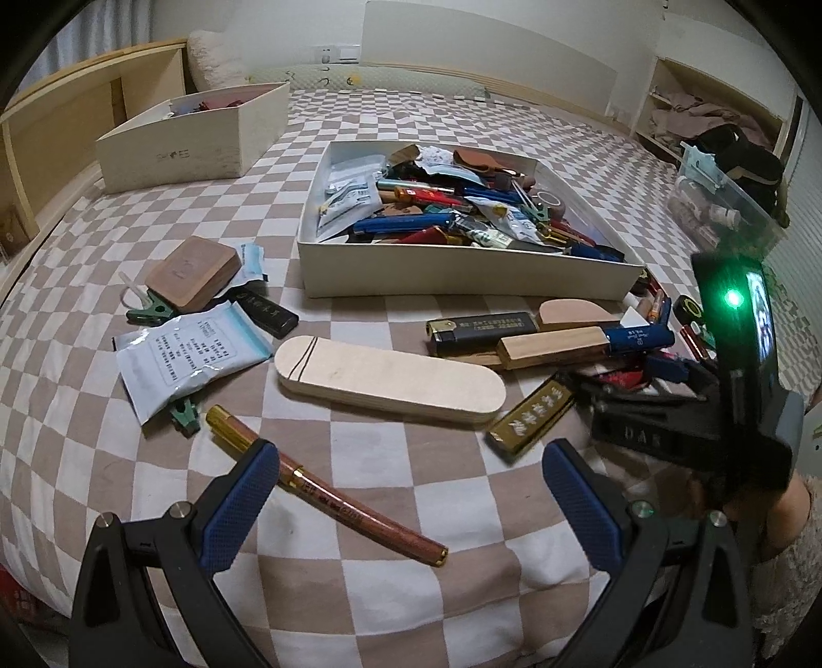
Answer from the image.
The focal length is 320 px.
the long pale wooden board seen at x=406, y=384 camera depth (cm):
17.1
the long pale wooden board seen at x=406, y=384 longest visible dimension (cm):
13.3
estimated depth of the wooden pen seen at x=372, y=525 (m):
0.124
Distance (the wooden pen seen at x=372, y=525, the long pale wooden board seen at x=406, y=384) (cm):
7.7
